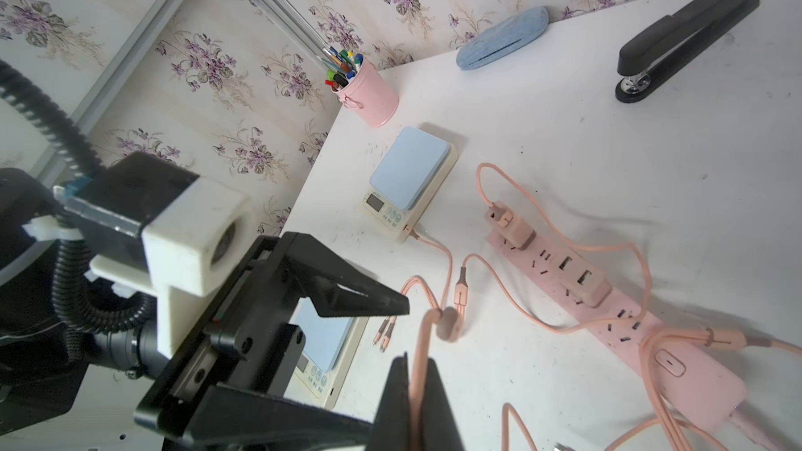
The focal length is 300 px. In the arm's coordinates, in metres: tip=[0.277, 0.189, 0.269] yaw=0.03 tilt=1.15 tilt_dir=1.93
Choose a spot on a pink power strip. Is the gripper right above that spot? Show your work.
Pink power strip: pixel (696, 382)
Where the gripper would land: (580, 402)
Offset right in the picture ≈ 0.086 m
Offset up in the picture ≈ 0.009 m
Picture right, in the arm's axes = (cos(yaw), sin(yaw)) = (cos(0.03), sin(0.03)) = (1.000, 0.030)
Picture up, in the arm's axes = (-sin(yaw), cos(yaw)) = (-0.030, 1.000)
Move = offset right × picture right + offset up × picture up = 0.086 × (1.000, 0.030) + 0.009 × (-0.030, 1.000) = (0.086, 0.012) m
New position = tip + move = (0.277, 0.189) + (0.086, 0.012) = (0.363, 0.201) m
Distance to move = √(0.086² + 0.012²) = 0.087 m
Lined up (within 0.02 m)? 0.087 ≥ 0.02, so no
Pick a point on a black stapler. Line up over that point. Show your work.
Black stapler: pixel (687, 31)
Where the gripper would land: (580, 402)
Offset right in the picture ≈ 0.197 m
Offset up in the picture ≈ 0.309 m
Picture right, in the arm's axes = (cos(yaw), sin(yaw)) = (cos(0.03), sin(0.03)) = (1.000, 0.030)
Picture up, in the arm's axes = (-sin(yaw), cos(yaw)) = (-0.030, 1.000)
Move = offset right × picture right + offset up × picture up = 0.197 × (1.000, 0.030) + 0.309 × (-0.030, 1.000) = (0.188, 0.315) m
New position = tip + move = (0.277, 0.189) + (0.188, 0.315) = (0.465, 0.504) m
Distance to move = √(0.188² + 0.315²) = 0.367 m
Lined up before the move (within 0.02 m)? 0.367 ≥ 0.02, so no
